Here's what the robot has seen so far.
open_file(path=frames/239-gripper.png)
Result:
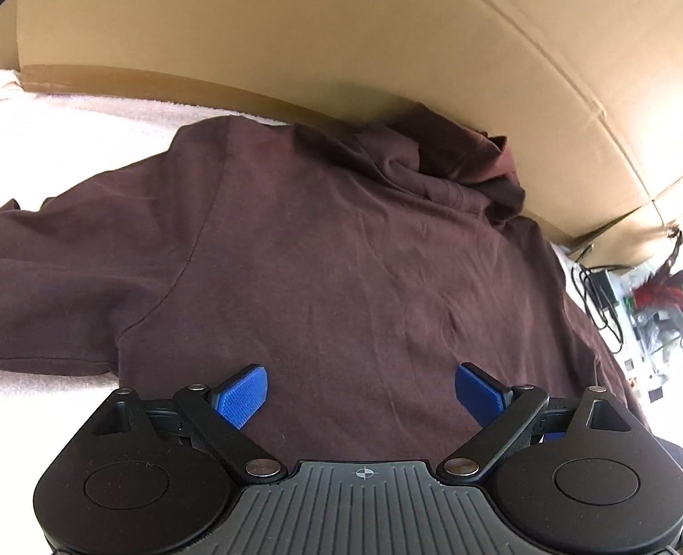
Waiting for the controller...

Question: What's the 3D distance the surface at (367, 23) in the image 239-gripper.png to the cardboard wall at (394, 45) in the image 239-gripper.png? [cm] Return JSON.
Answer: {"estimate_cm": 2.4}

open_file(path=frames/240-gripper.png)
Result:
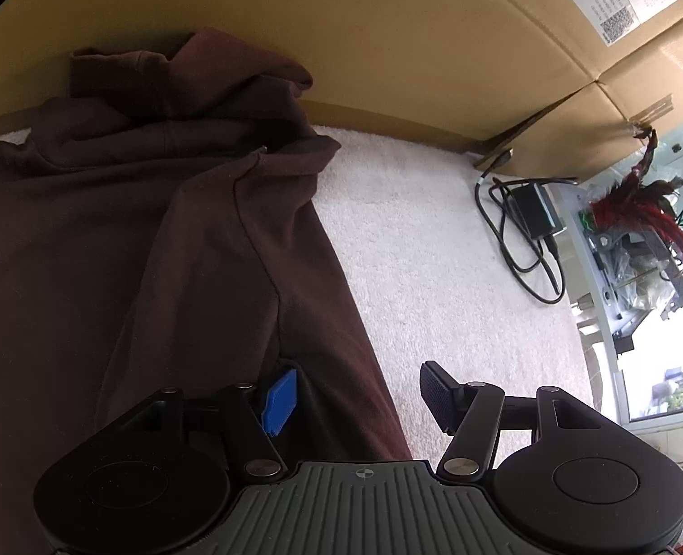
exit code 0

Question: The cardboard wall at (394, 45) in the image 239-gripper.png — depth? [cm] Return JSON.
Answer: {"estimate_cm": 17.6}

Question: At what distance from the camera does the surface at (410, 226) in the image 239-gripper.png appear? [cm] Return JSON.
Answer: {"estimate_cm": 23.1}

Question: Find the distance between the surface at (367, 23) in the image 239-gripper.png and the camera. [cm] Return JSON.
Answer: {"estimate_cm": 16.1}

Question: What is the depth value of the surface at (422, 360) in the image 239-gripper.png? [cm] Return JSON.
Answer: {"estimate_cm": 18.8}

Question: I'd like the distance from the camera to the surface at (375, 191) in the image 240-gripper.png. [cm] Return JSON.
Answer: {"estimate_cm": 25.3}

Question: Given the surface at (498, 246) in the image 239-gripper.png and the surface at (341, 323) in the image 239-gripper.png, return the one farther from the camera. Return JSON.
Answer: {"estimate": "surface at (498, 246) in the image 239-gripper.png"}

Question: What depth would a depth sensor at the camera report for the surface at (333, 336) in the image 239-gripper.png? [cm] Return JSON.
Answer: {"estimate_cm": 16.9}

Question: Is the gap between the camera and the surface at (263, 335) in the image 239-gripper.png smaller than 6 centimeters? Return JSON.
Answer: {"estimate": false}

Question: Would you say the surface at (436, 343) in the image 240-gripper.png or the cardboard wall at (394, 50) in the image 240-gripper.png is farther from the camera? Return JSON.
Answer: {"estimate": "surface at (436, 343) in the image 240-gripper.png"}

